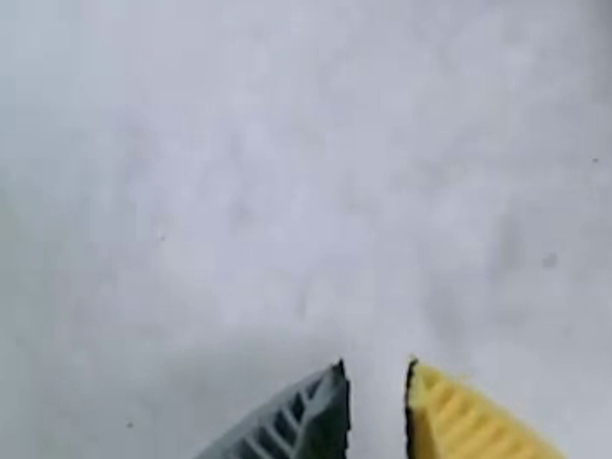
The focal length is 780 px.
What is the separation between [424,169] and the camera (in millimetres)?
171

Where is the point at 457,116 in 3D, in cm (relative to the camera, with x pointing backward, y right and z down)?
(-17.4, 3.4, -2.6)

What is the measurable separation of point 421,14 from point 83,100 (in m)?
0.085

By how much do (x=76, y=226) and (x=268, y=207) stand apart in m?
0.045

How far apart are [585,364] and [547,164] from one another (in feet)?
0.145

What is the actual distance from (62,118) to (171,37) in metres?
0.033

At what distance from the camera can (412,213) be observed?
16.8 centimetres

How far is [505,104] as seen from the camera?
17.3cm

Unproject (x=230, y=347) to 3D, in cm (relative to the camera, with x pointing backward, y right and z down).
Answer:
(-16.6, -1.6, 2.5)

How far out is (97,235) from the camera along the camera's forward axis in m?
0.184

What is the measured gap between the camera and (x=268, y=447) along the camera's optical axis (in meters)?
0.110

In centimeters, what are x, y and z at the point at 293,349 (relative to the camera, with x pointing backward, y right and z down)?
(-16.2, -0.2, 2.5)

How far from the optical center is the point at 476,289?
0.158 meters

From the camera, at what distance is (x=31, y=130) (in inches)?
7.79

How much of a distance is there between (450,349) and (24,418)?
0.294ft

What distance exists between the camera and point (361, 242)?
16.8 centimetres

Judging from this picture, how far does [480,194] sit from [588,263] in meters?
0.027

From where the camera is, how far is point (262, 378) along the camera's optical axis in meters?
0.161
